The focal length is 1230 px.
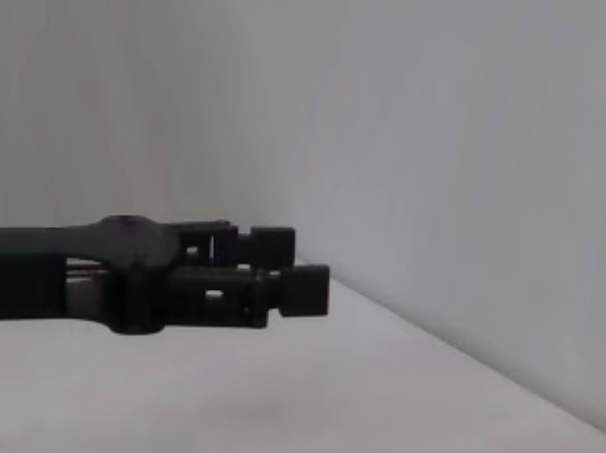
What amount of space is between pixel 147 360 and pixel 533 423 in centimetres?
23.0

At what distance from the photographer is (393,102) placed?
72.1cm

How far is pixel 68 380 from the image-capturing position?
0.71 m

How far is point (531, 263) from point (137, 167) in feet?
1.51

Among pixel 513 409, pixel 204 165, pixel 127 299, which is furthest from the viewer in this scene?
pixel 204 165

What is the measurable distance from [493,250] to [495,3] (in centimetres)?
14.0

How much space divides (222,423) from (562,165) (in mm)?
224

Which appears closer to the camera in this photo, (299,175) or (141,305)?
(141,305)

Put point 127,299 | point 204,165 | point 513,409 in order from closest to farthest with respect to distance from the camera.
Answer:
point 127,299
point 513,409
point 204,165

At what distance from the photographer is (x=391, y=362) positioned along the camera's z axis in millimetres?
714

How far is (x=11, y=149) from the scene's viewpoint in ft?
4.11

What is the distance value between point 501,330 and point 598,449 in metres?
0.10

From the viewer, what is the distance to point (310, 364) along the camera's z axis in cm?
71.8

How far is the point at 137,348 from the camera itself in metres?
0.75

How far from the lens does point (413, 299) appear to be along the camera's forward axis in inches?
29.79

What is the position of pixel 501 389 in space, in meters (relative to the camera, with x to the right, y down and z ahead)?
(0.110, 0.091, 0.680)

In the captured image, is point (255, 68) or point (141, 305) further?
point (255, 68)

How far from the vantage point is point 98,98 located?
1.06 meters

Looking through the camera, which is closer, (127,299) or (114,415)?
(127,299)

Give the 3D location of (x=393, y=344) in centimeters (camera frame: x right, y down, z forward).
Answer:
(5.4, 7.1, 73.5)

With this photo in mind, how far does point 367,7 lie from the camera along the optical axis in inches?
28.39

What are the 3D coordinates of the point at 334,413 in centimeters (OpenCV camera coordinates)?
(1.7, 10.0, 66.5)

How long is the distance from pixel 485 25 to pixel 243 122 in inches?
10.76
